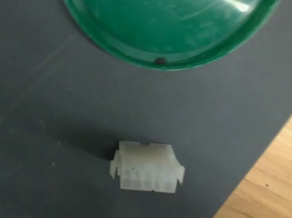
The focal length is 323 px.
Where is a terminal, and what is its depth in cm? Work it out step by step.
Position in the image: (146, 167)
Opposite edges: (110, 163), (184, 170)
Apparent span = sqrt((184 - 110)^2 + (170 - 163)^2) = 74 px
Physical span: about 3.1 cm
Depth = focal length * physical span / apparent span = 323 * 3.1 / 74 = 13.5 cm
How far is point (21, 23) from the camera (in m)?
0.128
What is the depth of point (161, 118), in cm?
14.4
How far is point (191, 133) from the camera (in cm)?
14.7
